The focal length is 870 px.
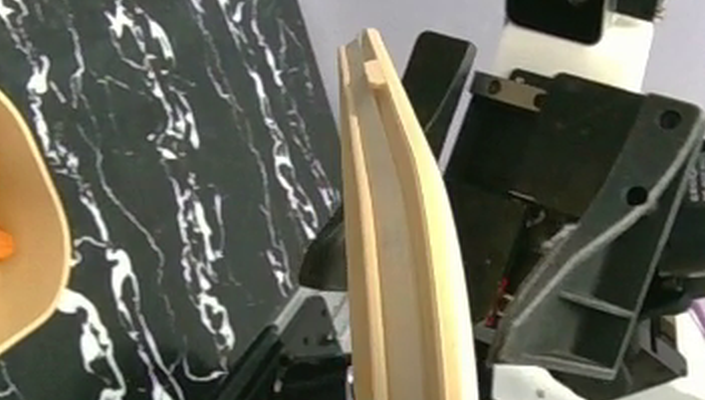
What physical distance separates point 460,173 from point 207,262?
0.824ft

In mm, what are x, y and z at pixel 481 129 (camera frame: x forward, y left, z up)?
(343, -51, 27)

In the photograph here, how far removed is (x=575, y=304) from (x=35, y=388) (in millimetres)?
250

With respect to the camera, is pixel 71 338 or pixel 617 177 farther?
pixel 71 338

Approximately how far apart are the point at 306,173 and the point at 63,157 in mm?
275

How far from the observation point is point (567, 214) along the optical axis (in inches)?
12.44

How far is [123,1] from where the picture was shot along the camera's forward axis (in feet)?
1.69

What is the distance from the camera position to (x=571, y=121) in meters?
0.32

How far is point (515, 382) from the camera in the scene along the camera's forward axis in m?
0.53

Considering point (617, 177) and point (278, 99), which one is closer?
point (617, 177)

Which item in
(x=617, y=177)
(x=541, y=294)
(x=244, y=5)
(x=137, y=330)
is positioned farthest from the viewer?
(x=244, y=5)

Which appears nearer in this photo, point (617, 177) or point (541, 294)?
point (541, 294)

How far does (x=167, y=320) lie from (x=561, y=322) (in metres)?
0.28

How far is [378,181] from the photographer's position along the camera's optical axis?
11.8 cm

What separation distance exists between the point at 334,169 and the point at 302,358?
0.683 feet

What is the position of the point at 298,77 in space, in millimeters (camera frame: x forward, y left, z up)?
(715, 40, 95)

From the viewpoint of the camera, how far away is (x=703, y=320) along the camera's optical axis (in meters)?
0.49

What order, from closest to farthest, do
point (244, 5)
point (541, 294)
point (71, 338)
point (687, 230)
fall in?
point (541, 294) < point (687, 230) < point (71, 338) < point (244, 5)

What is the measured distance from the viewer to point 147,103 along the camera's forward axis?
20.45 inches

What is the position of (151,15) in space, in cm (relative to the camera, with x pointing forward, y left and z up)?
(54.0, 11.5, 10.6)

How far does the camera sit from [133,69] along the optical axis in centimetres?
51.2

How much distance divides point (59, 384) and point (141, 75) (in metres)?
0.19

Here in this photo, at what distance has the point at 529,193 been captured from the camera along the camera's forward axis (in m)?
0.32
